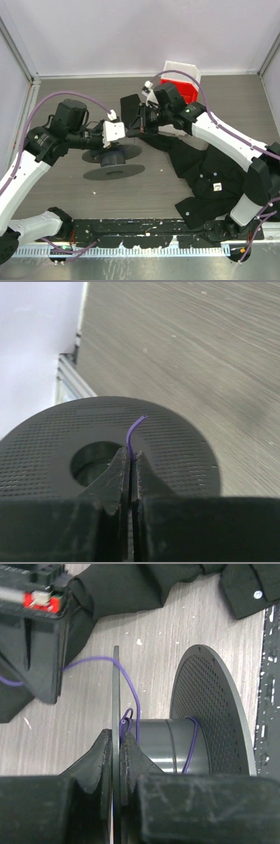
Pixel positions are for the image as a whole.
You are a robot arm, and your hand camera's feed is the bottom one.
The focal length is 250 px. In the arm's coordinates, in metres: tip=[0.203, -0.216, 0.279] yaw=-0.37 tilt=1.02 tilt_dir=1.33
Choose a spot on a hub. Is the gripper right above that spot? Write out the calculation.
Hub: pixel (164, 746)
Going straight down, the gripper lands at: (152, 738)
Gap right in the image ≈ 0.026 m
Gap up in the image ≈ -0.007 m
Image right, in the arm's axes = (cos(yaw), sin(yaw)) = (cos(-0.37), sin(-0.37)) = (0.932, -0.362)
Image up, in the arm's axes = (-sin(yaw), cos(yaw)) = (0.362, 0.932)
Move = gap right · image right + gap up · image up = 0.026 · (0.932, -0.362) + (-0.007) · (0.362, 0.932) = (0.022, -0.016) m
New position = tip + move = (0.203, -0.216) + (0.022, -0.016) = (0.225, -0.232) m
Distance to move = √(0.022² + (-0.016)²) = 0.027 m
Lined up (within 0.02 m)? 0.027 ≥ 0.02, so no
